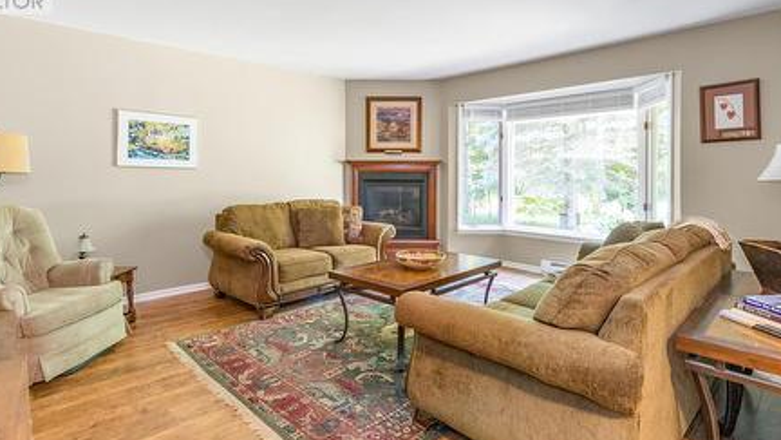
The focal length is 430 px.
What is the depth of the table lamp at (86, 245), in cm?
342.6
